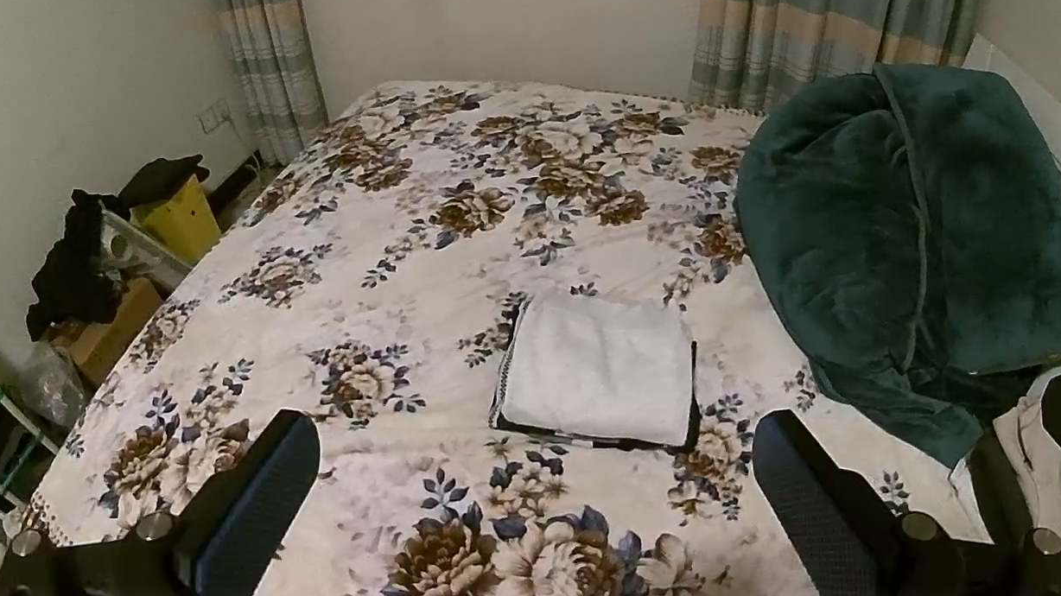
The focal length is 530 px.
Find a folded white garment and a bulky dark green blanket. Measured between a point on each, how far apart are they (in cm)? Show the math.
Folded white garment: pixel (599, 366), depth ≈ 71.0 cm
Bulky dark green blanket: pixel (917, 240), depth ≈ 77.3 cm
Gap in the image plane ≈ 62.0 cm
Depth gap = 77.3 − 71.0 = 6.3 cm
Straight-line distance = √(gap in the image plane² + depth gap²) = √(62.0² + 6.3²) = 62.3 cm
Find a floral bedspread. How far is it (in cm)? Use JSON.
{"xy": [441, 224], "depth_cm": 105.9}
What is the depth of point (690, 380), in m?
0.702
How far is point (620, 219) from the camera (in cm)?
107.6
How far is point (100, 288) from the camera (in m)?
1.130
